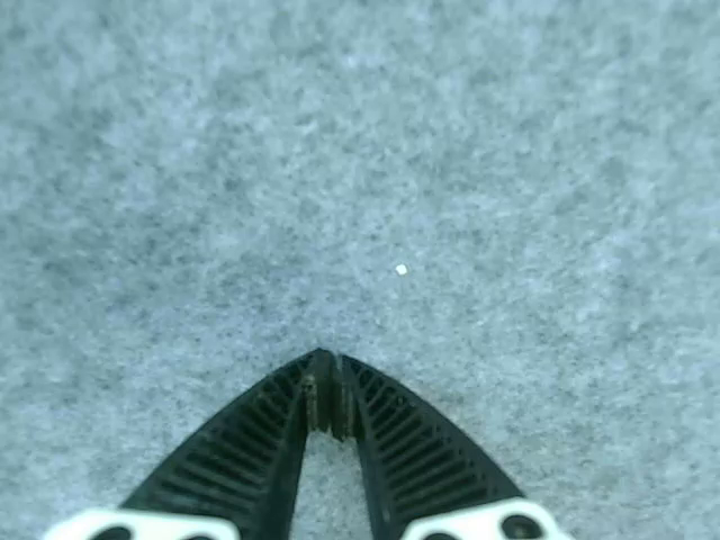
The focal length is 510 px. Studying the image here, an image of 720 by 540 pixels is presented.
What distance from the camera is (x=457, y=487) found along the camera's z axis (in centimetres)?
8.4

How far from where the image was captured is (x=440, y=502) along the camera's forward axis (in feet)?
0.268

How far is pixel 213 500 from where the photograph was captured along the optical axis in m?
0.081

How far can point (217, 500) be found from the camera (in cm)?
8.1

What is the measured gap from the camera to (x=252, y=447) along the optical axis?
0.092 metres

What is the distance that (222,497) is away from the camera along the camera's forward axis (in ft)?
0.265

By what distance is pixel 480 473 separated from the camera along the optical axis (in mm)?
86

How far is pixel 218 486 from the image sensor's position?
0.275ft
